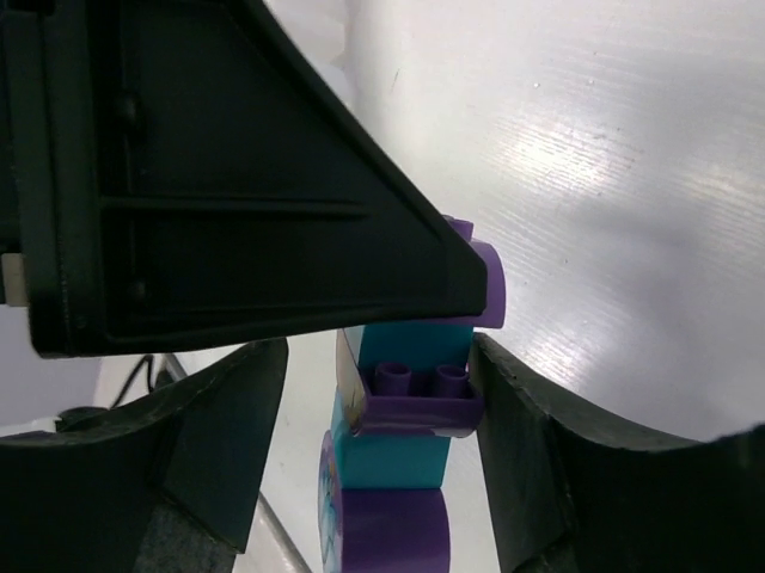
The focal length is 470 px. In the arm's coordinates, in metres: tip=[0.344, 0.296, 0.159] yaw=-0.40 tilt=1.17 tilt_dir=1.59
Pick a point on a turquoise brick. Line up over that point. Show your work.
Turquoise brick: at (423, 346)
Spot straight below the gripper: (374, 342)
Gap right in the picture: about 0.028 m
Gap up in the picture: about -0.001 m
Picture right, in the arm's axes = (cos(yaw), sin(yaw)) = (cos(-0.40), sin(-0.40)) = (0.921, -0.389)
Picture up, in the arm's axes = (-sin(yaw), cos(yaw)) = (0.389, 0.921)
Move = gap right * picture right + gap up * picture up = 0.028 * (0.921, -0.389) + (-0.001) * (0.389, 0.921) = (0.025, -0.012) m
Target = tip + move = (0.344, 0.296) + (0.025, -0.012) = (0.369, 0.284) m
Length of the move = sqrt(0.025^2 + (-0.012)^2) = 0.028 m
Already lined up (within 0.02 m)? 0.028 >= 0.02, so no
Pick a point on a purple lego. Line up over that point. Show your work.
Purple lego: at (375, 530)
Spot straight below the gripper: (374, 342)
Gap right in the picture: about 0.012 m
Gap up in the picture: about -0.051 m
Picture right, in the arm's axes = (cos(yaw), sin(yaw)) = (cos(-0.40), sin(-0.40)) = (0.921, -0.389)
Picture up, in the arm's axes = (-sin(yaw), cos(yaw)) = (0.389, 0.921)
Move = gap right * picture right + gap up * picture up = 0.012 * (0.921, -0.389) + (-0.051) * (0.389, 0.921) = (-0.009, -0.052) m
Target = tip + move = (0.344, 0.296) + (-0.009, -0.052) = (0.335, 0.244) m
Length of the move = sqrt((-0.009)^2 + (-0.052)^2) = 0.053 m
Already lined up (within 0.02 m)? 0.053 >= 0.02, so no
